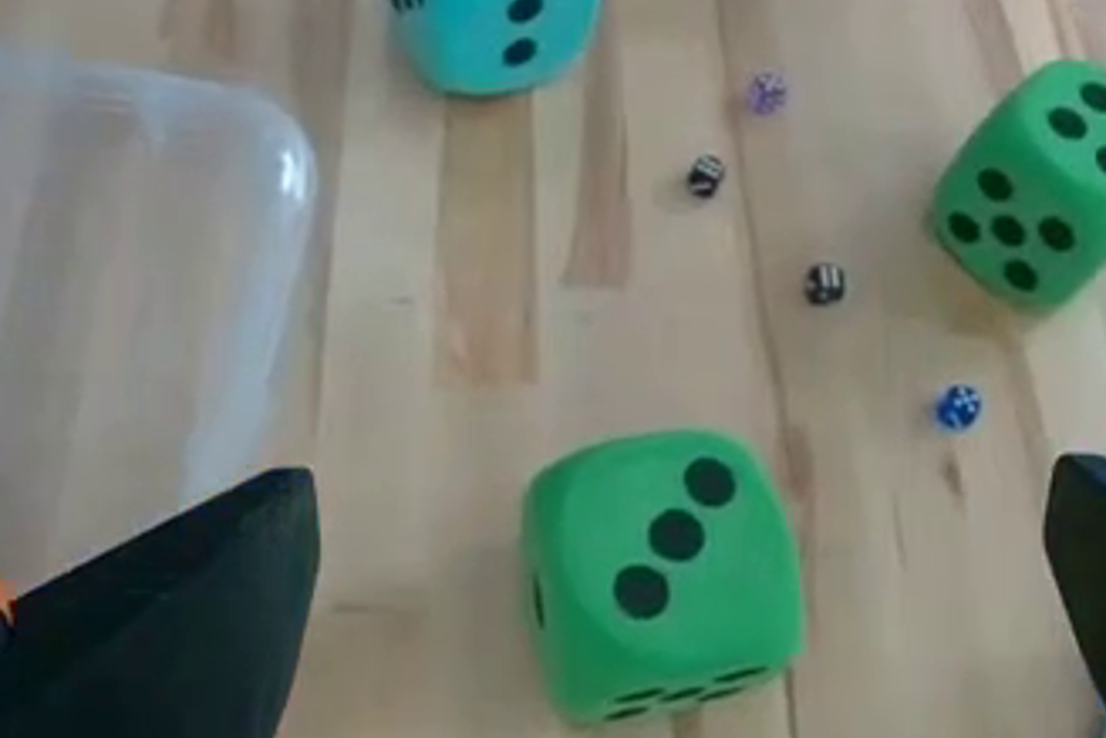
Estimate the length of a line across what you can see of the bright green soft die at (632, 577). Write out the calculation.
Actual span: about 8.5 cm
Edges: (531, 592), (798, 553)
Apparent span = sqrt((798 - 531)^2 + (592 - 553)^2) = 270 px
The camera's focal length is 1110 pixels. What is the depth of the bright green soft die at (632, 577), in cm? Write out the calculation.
Depth = focal length * actual span / apparent span = 1110 * 8.5 / 270 = 34.9 cm
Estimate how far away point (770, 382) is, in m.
0.467
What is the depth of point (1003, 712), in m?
0.411
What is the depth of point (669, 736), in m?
0.388
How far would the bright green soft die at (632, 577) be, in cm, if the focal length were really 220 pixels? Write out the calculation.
Depth = focal length * actual span / apparent span = 220 * 8.5 / 270 = 6.9 cm
